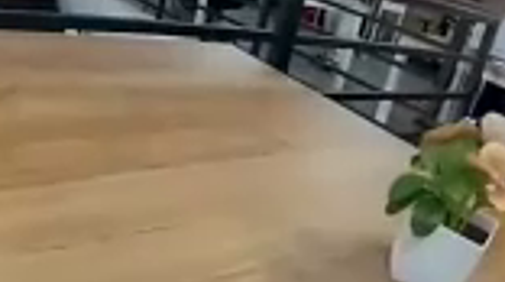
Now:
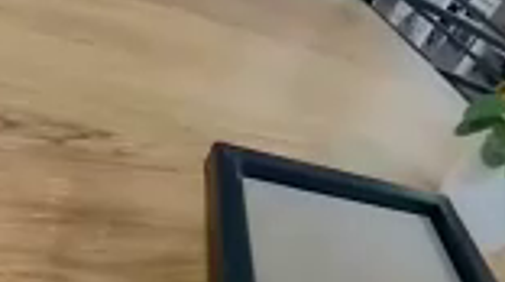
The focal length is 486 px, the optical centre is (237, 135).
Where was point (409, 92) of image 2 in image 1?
[346, 158]
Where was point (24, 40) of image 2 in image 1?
[6, 268]
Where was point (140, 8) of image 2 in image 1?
[89, 186]
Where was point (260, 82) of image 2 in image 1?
[211, 218]
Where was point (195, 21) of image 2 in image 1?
[139, 177]
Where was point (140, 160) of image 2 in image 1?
out of view
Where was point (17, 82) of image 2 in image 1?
out of view
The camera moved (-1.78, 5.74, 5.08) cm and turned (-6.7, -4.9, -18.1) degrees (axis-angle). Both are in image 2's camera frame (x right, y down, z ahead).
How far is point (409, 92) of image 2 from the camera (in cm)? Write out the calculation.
Same point in image 1: (346, 158)
Lens distortion: too large to triangulate
Depth by eye ≈ 54.5 cm
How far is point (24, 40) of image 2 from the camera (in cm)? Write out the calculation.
Same point in image 1: (6, 268)
Lens distortion: too large to triangulate
Depth by eye ≈ 25.6 cm
